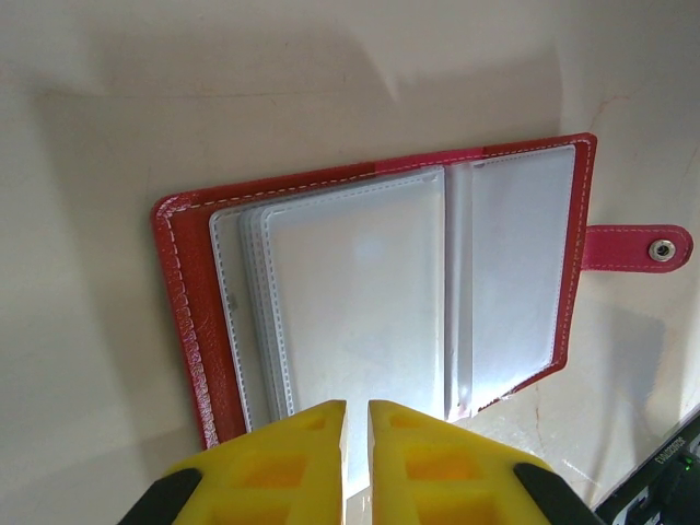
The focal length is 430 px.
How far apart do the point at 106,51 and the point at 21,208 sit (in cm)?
3.3

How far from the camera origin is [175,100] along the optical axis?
0.289 ft

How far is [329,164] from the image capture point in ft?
0.37

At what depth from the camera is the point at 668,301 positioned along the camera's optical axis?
0.879 feet

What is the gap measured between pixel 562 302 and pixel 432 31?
0.12m

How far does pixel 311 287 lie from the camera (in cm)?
10.5

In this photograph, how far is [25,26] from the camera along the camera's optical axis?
2.86 inches

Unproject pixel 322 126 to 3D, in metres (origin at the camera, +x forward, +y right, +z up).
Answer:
(0.108, -0.007, 0.034)

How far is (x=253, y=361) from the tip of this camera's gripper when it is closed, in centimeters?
3.0

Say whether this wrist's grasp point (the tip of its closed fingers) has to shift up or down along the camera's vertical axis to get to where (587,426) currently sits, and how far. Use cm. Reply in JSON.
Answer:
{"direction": "down", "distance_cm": 6.1}

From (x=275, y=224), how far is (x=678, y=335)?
12.58 inches

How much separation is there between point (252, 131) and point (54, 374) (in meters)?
0.07

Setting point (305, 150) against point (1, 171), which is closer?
point (1, 171)

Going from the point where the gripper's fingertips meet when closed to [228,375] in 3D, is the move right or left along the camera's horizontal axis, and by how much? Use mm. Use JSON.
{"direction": "left", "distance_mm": 31}

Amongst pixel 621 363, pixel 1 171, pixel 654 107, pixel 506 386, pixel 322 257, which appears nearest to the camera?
pixel 1 171

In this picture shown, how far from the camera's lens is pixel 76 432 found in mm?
94

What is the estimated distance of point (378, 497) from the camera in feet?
0.19

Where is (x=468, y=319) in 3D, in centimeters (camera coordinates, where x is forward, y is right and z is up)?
(14.5, 4.0, -2.0)

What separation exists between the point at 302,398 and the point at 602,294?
6.89 inches

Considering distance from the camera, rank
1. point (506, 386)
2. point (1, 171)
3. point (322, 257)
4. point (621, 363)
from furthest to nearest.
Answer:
point (621, 363) > point (506, 386) > point (322, 257) > point (1, 171)

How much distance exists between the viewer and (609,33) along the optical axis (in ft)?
0.54

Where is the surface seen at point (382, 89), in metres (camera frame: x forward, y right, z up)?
(0.115, 0.008, 0.046)

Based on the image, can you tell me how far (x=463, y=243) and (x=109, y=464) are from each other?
0.366 feet

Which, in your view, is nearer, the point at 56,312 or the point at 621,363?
the point at 56,312

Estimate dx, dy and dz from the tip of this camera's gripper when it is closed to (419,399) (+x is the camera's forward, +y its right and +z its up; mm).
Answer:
(45, 21, -10)

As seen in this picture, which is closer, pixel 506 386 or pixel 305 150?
pixel 305 150

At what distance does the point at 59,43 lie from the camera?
0.248ft
